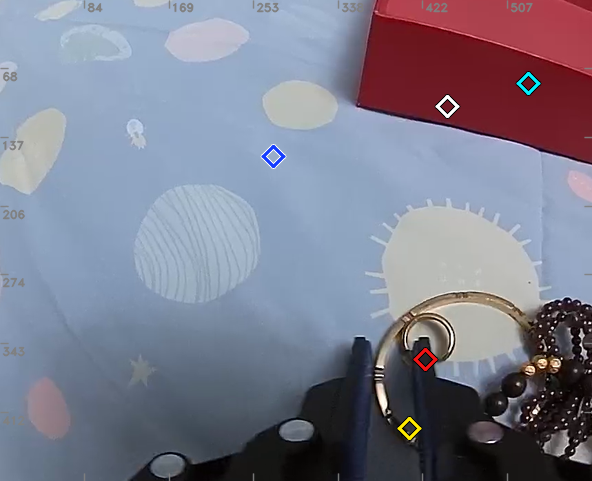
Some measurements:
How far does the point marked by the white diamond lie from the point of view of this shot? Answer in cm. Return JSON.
{"estimate_cm": 16.9}

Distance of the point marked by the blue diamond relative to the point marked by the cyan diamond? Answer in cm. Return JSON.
{"estimate_cm": 10.9}

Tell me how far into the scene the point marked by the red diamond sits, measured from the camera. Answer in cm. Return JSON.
{"estimate_cm": 10.8}

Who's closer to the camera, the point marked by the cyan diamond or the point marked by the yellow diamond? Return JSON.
{"estimate": "point marked by the yellow diamond"}

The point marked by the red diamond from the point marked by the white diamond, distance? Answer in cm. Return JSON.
{"estimate_cm": 11.4}

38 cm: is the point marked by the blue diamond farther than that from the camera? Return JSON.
{"estimate": false}

